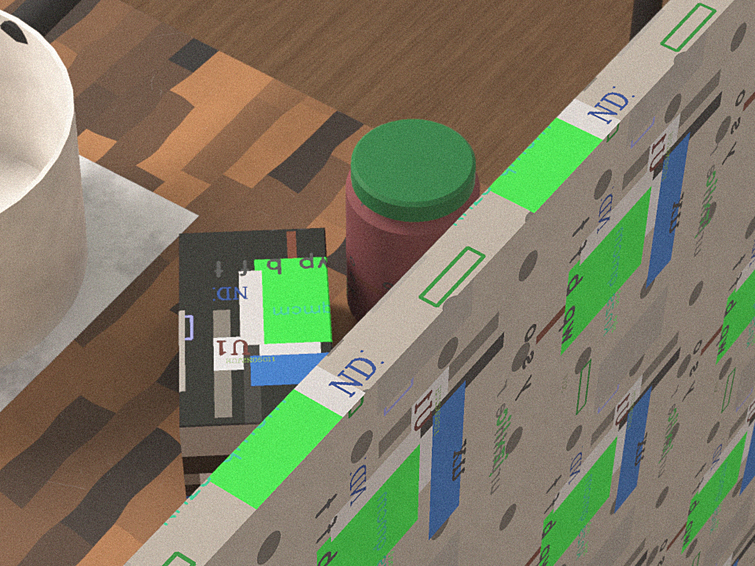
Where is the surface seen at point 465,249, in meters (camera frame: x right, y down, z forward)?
(0.031, -0.012, 0.771)

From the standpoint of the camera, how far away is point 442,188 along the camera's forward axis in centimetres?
115.1

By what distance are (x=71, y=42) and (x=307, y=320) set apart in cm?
32.9

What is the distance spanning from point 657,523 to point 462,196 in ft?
0.64

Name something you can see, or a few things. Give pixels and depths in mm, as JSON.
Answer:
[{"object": "box", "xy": [245, 334], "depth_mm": 1151}]

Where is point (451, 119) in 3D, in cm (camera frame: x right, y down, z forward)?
(8.7, -19.1, 259.1)

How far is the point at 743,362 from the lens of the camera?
1.13 m

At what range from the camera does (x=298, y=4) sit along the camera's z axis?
2.73 metres

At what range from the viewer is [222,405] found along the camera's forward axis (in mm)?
1119

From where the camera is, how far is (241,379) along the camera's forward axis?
1.13 m

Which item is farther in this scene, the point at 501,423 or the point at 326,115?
the point at 326,115

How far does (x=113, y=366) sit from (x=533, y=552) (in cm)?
33.3

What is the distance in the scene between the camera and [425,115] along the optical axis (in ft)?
8.52

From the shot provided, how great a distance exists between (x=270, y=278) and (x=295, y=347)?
50mm

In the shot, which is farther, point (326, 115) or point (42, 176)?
point (326, 115)

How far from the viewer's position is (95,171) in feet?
4.32

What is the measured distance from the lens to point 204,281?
1.18 m

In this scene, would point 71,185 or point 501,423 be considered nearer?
point 501,423
